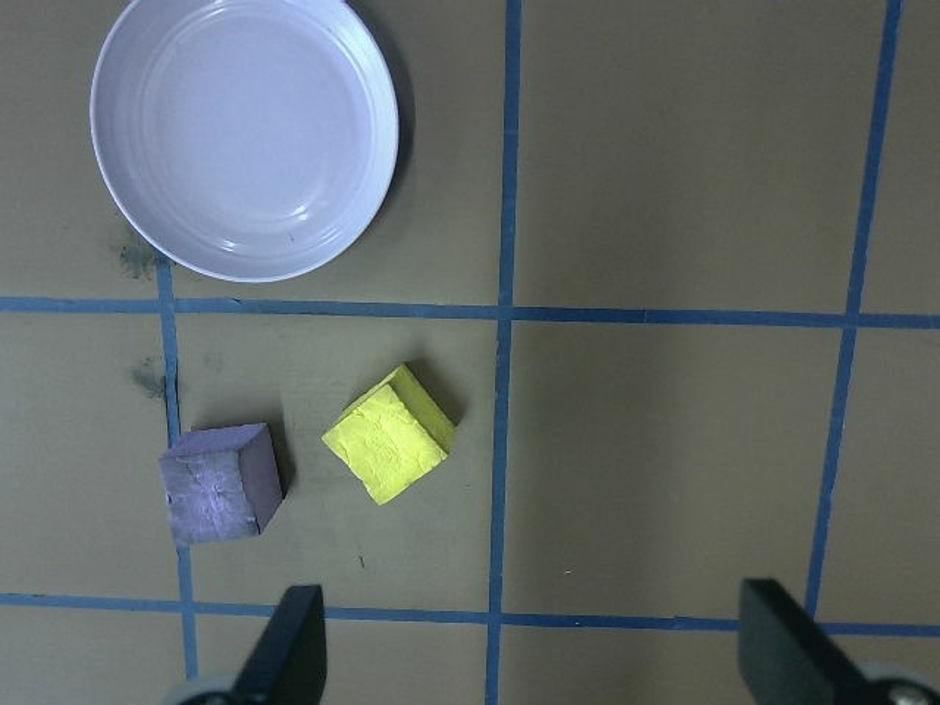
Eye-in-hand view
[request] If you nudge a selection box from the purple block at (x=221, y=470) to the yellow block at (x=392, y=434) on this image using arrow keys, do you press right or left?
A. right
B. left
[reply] A
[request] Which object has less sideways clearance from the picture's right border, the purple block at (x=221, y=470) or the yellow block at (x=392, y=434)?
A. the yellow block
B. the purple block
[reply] A
